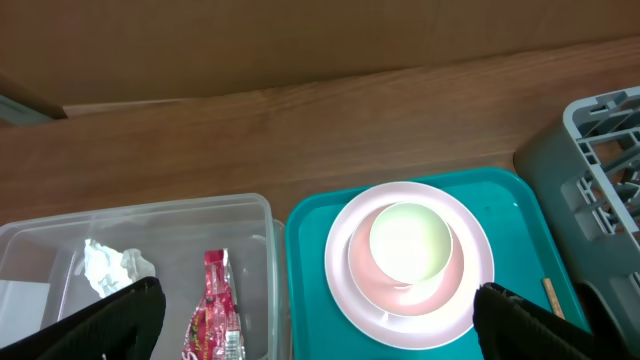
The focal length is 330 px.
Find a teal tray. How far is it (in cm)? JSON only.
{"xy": [492, 191], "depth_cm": 40.2}
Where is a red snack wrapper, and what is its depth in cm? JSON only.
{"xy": [214, 340], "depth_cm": 35.7}
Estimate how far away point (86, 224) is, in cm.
38.0
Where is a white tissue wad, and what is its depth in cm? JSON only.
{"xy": [114, 269], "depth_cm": 36.0}
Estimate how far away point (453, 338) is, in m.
0.33
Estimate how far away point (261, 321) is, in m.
0.38
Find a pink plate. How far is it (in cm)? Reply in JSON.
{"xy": [425, 331], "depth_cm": 34.2}
